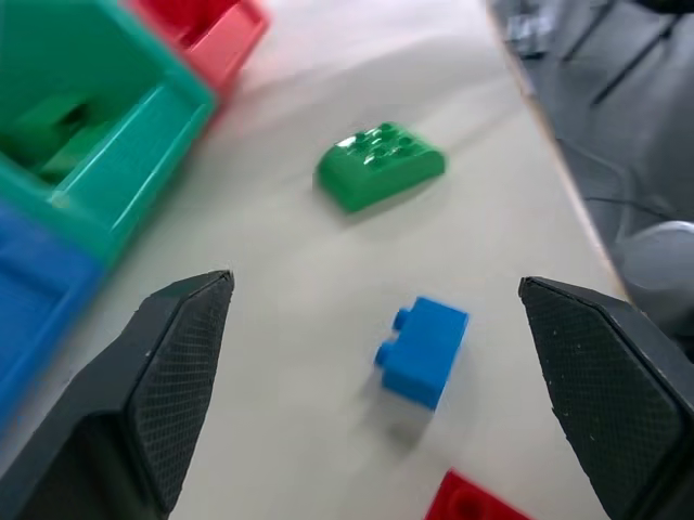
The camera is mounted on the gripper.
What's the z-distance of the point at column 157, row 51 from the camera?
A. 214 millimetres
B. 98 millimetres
A
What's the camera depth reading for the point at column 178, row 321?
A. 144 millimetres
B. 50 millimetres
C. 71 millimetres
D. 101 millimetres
C
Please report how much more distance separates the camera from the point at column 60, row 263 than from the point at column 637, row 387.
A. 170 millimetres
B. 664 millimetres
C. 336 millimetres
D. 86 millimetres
D
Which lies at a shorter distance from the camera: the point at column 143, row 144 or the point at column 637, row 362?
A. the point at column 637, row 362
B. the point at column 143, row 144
A
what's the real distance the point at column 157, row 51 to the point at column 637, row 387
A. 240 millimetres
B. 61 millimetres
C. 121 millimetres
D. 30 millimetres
A
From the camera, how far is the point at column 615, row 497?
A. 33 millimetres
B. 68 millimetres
B
